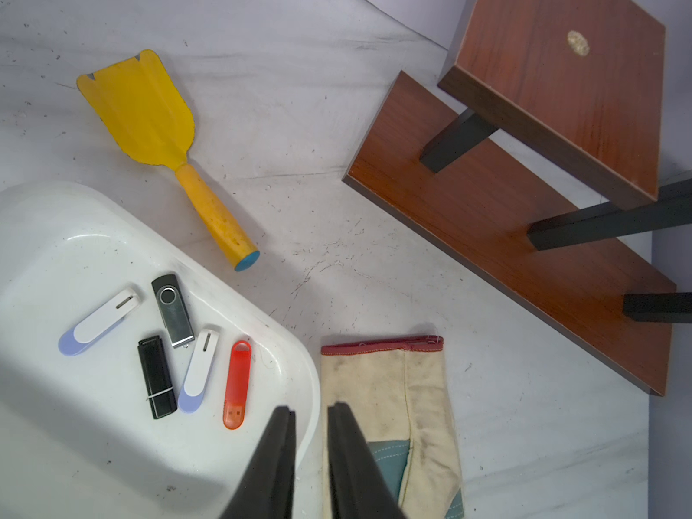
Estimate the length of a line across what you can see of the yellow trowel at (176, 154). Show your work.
Physical size ≈ 20.2 cm
Edges: (113, 65), (252, 263)
Apparent size = sqrt((252 - 113)^2 + (263 - 65)^2) = 242 px
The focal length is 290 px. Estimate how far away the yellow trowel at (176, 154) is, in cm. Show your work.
Distance = focal length * physical size / apparent size = 290 * 20.2 / 242 = 24.2 cm
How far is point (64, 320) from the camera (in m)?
0.225
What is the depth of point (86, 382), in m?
0.222
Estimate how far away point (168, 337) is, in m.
0.242
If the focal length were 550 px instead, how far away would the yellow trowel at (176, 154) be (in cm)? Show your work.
Distance = focal length * physical size / apparent size = 550 * 20.2 / 242 = 45.9 cm
